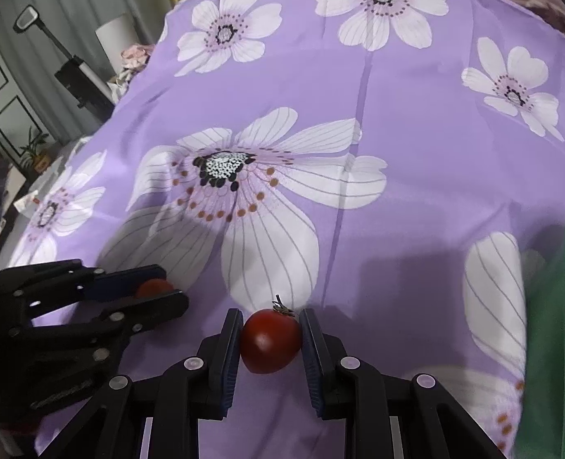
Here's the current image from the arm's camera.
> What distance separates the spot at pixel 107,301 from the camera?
The spot at pixel 107,301 sits about 0.135 metres away.
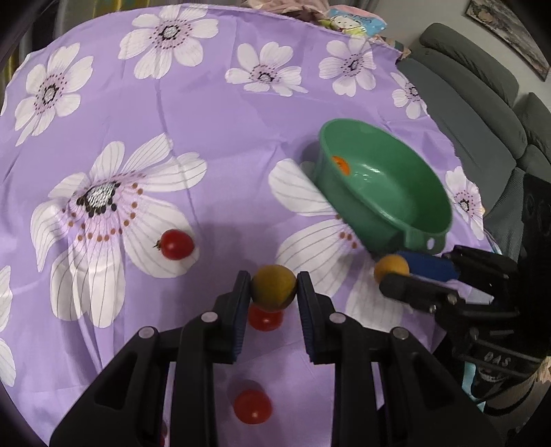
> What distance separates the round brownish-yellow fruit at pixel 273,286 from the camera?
The round brownish-yellow fruit at pixel 273,286 sits about 0.108 metres away.
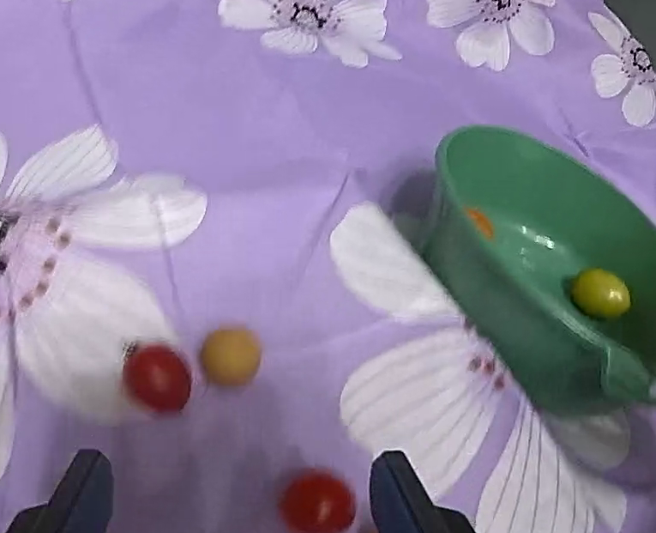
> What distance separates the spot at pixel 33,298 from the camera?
The spot at pixel 33,298 sits about 0.211 metres away.
